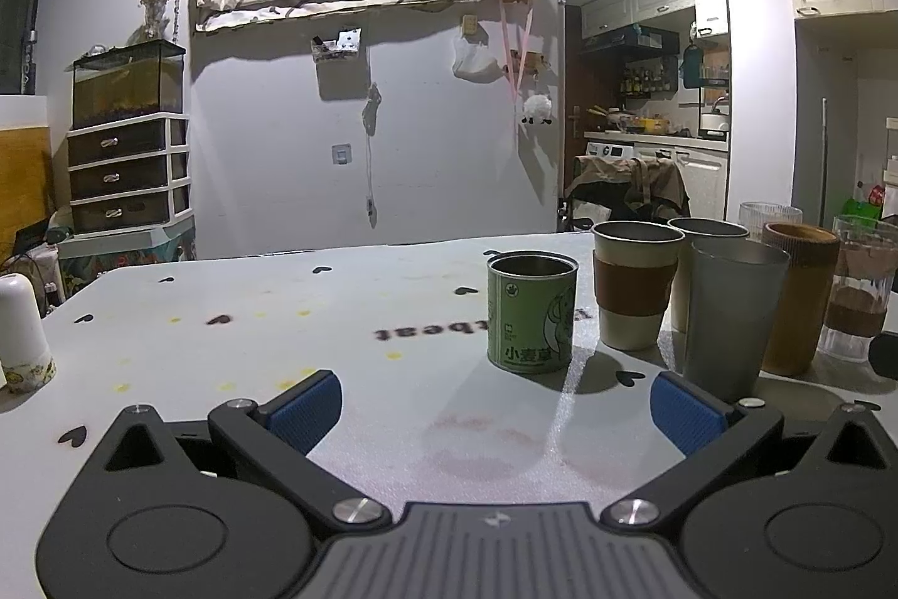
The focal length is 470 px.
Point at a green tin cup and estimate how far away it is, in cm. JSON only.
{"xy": [532, 313], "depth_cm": 34.2}
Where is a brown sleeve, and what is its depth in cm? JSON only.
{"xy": [857, 318], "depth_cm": 32.5}
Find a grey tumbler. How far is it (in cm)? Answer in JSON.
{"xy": [730, 319], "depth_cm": 27.9}
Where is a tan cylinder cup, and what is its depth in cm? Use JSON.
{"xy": [799, 297], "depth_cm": 30.9}
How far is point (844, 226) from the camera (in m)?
0.332
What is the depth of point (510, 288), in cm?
34.2
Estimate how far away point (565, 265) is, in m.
0.381
